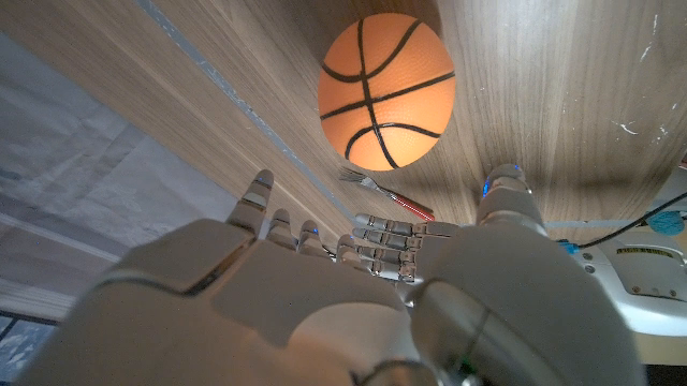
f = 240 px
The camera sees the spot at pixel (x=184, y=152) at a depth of 18.8 in.
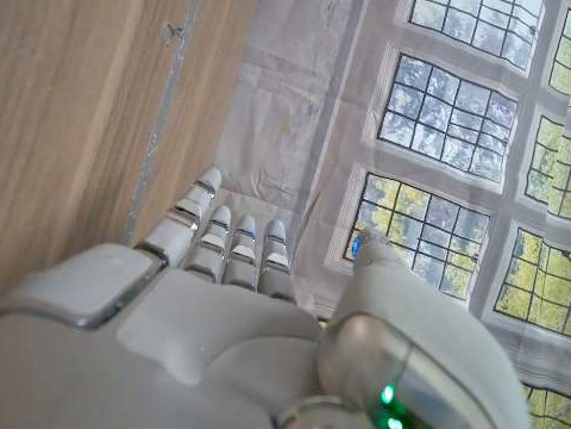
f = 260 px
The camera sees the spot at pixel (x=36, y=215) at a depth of 4.8 in.
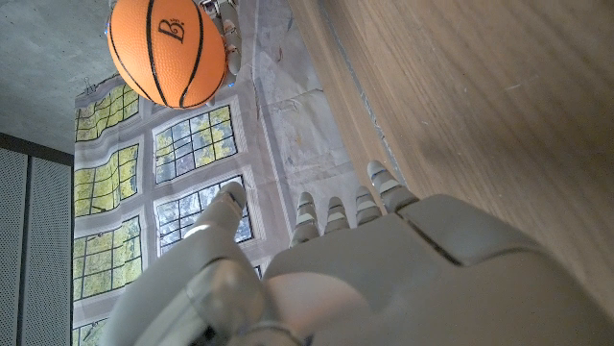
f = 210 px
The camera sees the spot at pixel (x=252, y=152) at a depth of 23.9 in.
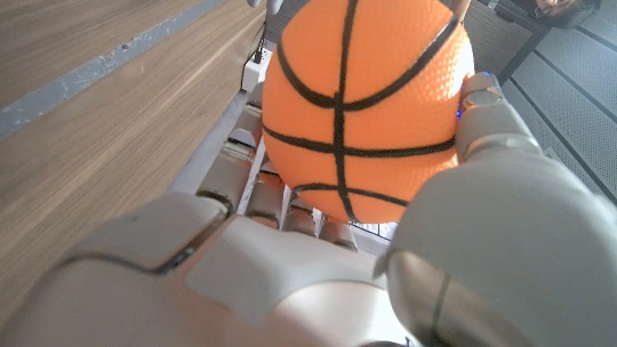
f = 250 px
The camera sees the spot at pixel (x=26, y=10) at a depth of 7.4 in.
